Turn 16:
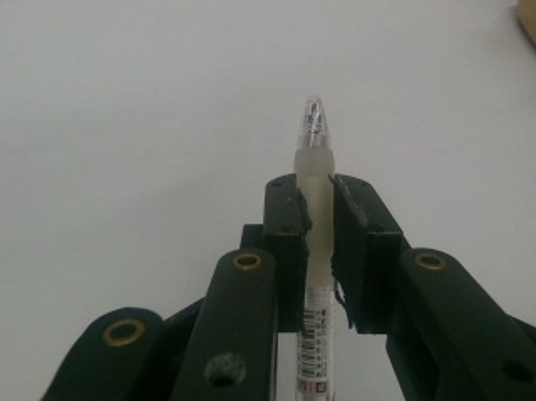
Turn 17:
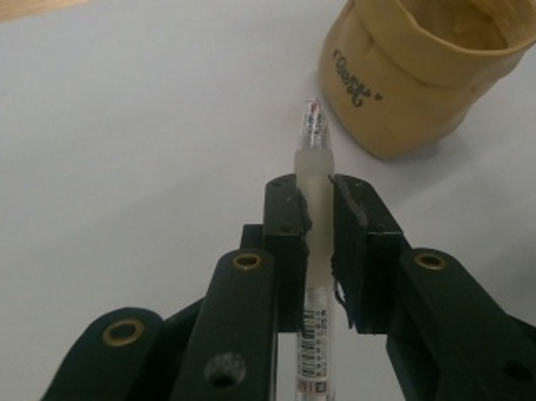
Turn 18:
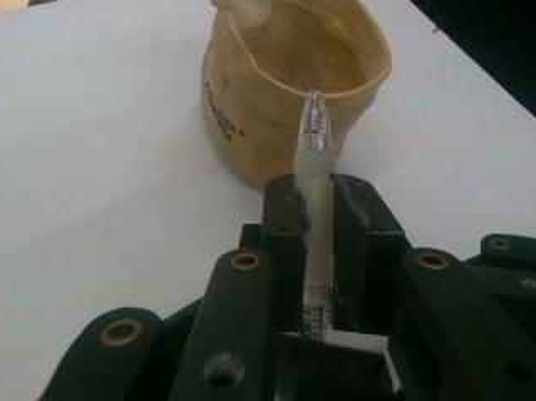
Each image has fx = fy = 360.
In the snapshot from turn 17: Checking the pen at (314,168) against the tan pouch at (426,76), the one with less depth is the pen.
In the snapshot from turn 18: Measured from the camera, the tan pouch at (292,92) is one hundred thirty-one millimetres away.
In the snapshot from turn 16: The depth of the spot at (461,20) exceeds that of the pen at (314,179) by one hundred forty millimetres.
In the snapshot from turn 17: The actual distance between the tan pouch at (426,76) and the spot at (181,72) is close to one hundred thirty-three millimetres.
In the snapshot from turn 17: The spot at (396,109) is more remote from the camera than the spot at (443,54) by thirty millimetres.
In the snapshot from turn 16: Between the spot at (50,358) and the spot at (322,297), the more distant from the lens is the spot at (50,358).
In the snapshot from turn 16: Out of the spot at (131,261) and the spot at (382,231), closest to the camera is the spot at (382,231).
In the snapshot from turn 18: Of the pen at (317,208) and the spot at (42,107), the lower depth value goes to the pen at (317,208).
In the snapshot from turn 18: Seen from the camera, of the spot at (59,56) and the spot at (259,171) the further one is the spot at (59,56).
